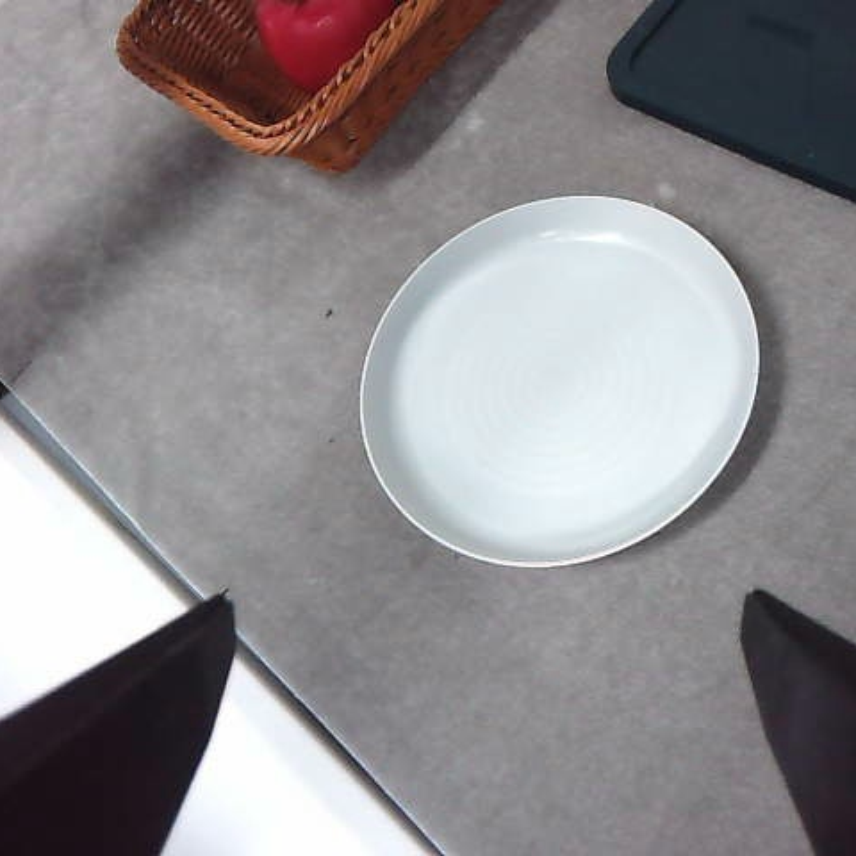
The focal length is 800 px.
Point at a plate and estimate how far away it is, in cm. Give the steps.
Location: (386, 321)
Edges: (361, 382), (758, 382)
Size in pixels = 758 - 361 = 397 px
True size ~ 18.5 cm
Distance = focal length * true size / size in pixels = 800 * 18.5 / 397 = 37.3 cm
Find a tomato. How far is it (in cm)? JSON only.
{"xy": [318, 32], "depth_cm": 44.5}
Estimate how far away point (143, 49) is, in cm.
50.5
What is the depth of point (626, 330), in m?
0.377
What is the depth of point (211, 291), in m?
0.479
